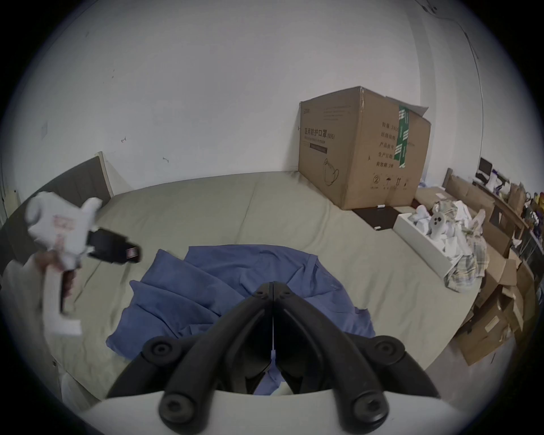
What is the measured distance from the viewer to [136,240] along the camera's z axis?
0.433 m

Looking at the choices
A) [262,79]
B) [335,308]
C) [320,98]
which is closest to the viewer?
[335,308]

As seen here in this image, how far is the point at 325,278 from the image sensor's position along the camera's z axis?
337 millimetres

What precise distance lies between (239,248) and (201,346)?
0.378 metres

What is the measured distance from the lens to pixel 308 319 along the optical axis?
0.065 meters

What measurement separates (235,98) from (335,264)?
1040mm

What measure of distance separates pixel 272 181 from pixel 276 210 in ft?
1.148

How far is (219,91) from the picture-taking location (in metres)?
0.761

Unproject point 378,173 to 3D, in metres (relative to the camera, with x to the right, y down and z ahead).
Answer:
(0.447, -0.185, 0.563)

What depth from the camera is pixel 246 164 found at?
1.051 m

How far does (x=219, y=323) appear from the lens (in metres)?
0.062

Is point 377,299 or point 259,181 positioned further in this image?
point 259,181

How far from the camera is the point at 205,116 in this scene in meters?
0.829

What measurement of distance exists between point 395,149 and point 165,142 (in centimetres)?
129.5

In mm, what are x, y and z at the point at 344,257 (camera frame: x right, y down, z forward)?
(195, 108, 398)

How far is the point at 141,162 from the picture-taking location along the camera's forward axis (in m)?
0.857

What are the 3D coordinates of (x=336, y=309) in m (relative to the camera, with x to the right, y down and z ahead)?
(0.124, 0.177, 0.263)

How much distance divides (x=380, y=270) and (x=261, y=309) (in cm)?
41.0

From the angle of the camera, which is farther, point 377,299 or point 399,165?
point 399,165

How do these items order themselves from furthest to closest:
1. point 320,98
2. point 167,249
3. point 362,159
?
point 320,98 > point 362,159 > point 167,249

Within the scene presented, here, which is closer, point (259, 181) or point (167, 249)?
point (167, 249)

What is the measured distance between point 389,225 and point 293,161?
78.5 cm

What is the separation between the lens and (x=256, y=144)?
3.266ft
